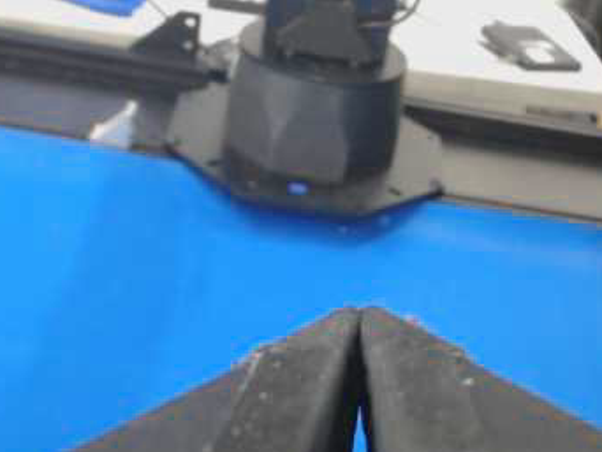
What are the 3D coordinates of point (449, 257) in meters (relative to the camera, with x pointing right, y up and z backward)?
(0.100, -0.021, -0.768)

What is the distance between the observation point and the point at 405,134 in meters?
0.87

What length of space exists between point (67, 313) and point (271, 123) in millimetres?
216

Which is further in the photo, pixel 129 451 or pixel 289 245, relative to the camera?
pixel 289 245

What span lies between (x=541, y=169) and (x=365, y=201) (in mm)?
195

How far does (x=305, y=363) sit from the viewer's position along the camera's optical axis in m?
0.12

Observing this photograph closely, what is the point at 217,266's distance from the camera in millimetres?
716

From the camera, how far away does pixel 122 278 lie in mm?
686

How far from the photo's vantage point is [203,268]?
711 mm

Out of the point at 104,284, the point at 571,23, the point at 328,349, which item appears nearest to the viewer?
the point at 328,349

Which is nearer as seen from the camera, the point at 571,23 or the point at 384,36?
the point at 384,36

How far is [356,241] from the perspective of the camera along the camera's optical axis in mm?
770

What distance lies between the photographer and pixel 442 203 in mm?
825

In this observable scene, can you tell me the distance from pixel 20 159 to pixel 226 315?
20.4cm

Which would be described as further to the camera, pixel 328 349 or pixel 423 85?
pixel 423 85

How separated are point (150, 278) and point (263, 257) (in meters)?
0.08

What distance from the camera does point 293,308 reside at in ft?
2.27

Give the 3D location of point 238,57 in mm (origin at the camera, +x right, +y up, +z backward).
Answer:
(-43, 116, -801)

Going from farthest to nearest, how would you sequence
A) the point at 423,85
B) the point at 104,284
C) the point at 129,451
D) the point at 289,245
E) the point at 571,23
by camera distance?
the point at 571,23 > the point at 423,85 > the point at 289,245 > the point at 104,284 > the point at 129,451

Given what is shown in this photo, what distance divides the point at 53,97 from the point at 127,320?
29.8 centimetres

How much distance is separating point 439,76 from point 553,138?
23.7 cm

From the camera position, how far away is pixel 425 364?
0.411 ft

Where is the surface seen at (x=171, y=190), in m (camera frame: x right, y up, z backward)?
(-0.087, 0.024, -0.783)
